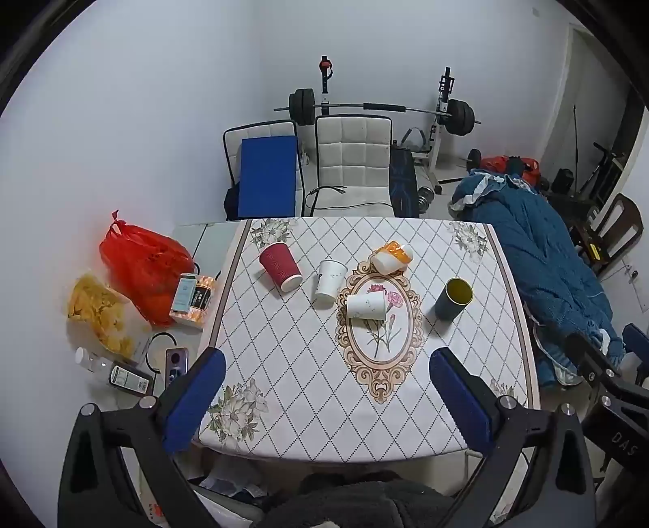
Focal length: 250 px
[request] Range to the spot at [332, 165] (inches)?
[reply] 50.4
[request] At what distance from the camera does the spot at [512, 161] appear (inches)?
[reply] 68.4
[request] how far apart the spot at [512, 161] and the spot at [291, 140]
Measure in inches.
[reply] 84.6
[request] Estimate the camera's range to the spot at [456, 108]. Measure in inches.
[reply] 57.4
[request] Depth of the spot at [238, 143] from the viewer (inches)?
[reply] 45.1
